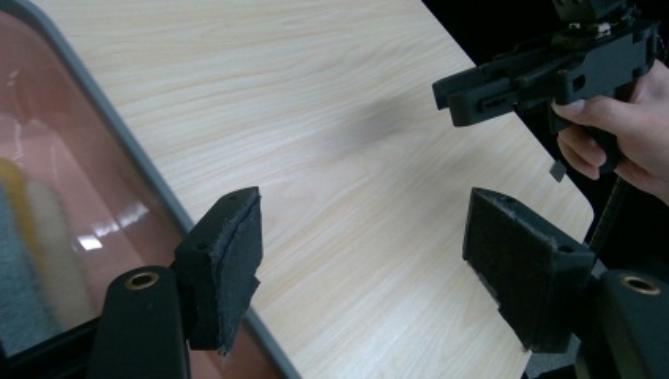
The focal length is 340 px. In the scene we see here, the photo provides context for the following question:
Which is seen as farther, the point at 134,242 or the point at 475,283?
the point at 475,283

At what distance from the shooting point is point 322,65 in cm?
37.3

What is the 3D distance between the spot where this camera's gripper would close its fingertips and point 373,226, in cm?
19.5

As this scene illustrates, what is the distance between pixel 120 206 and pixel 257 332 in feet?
0.41

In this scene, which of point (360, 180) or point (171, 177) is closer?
point (171, 177)

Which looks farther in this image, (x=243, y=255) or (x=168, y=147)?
(x=168, y=147)

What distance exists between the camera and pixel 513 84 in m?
0.23

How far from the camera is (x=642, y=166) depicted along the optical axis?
24.9 centimetres

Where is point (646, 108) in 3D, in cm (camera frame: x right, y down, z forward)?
(20.8, -5.5, 22.7)

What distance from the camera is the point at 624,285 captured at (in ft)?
0.20

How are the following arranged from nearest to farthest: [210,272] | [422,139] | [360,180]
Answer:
[210,272] → [360,180] → [422,139]

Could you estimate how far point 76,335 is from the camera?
60 millimetres

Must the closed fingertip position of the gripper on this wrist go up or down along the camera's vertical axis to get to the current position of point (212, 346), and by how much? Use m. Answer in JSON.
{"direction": "down", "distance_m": 0.027}

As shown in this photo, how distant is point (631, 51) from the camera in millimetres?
208

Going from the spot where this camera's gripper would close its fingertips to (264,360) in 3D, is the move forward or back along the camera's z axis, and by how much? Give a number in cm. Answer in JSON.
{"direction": "forward", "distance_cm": 3.0}

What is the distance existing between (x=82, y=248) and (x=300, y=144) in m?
0.18

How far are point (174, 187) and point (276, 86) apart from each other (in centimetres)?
14.4

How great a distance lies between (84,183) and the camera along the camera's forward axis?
21.1cm

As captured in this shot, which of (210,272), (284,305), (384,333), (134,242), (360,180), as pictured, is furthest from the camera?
(360,180)

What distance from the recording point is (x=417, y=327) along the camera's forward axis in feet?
0.91

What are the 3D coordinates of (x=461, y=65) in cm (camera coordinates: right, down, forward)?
(19.2, -18.8, 51.8)

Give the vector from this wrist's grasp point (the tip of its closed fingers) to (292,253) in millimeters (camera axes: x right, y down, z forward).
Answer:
(-41, 41, 146)

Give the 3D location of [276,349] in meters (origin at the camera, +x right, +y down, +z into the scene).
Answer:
(-0.023, 0.065, 0.138)

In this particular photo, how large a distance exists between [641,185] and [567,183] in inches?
10.59

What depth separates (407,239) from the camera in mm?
317

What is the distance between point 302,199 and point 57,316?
6.68 inches

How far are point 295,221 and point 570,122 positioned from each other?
0.22 metres
